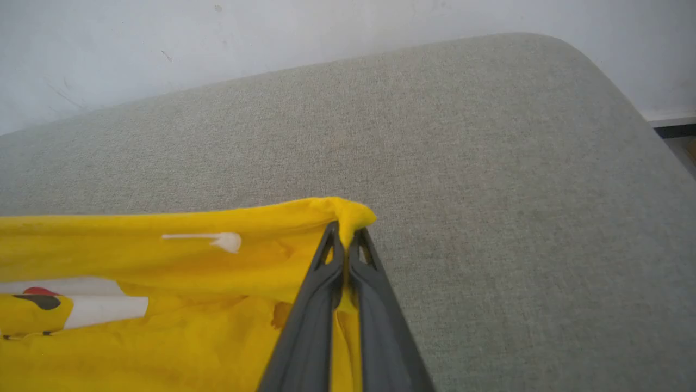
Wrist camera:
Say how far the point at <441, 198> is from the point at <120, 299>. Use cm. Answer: approx. 22.7 cm
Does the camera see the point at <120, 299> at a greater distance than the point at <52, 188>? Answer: nope
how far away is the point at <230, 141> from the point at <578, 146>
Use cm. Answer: approx. 29.5 cm
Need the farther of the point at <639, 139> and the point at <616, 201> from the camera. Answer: the point at <639, 139>
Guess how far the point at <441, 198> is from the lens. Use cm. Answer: approx. 18.8 cm
